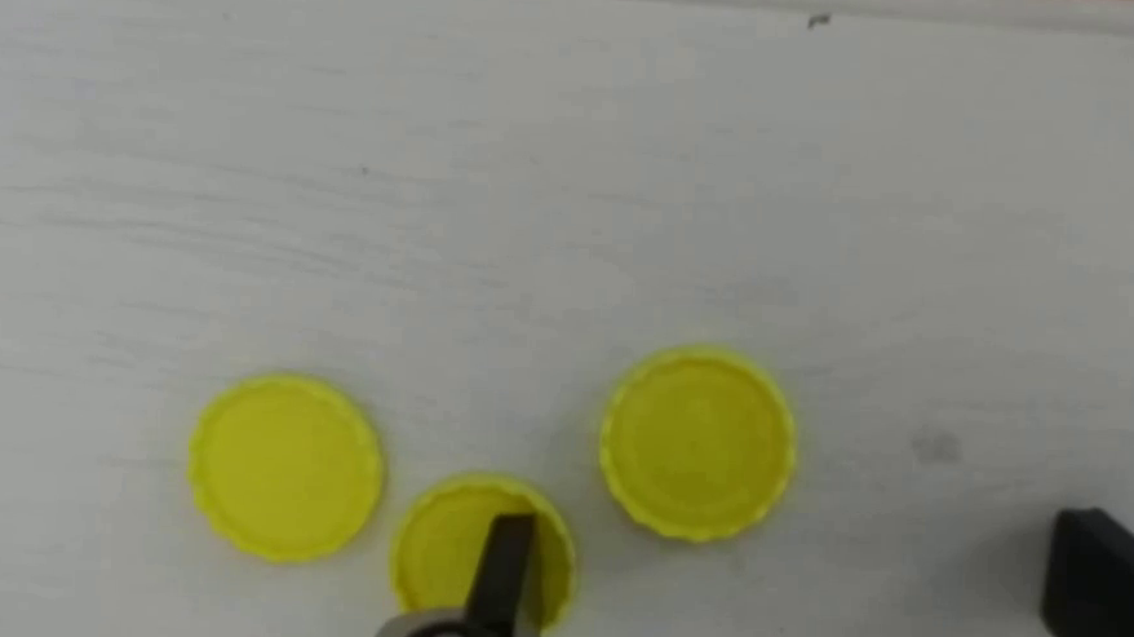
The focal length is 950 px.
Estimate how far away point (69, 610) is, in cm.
17.0
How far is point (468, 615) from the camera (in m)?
0.123
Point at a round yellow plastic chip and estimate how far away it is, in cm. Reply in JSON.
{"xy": [282, 456], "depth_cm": 15.8}
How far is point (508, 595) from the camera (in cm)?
12.7
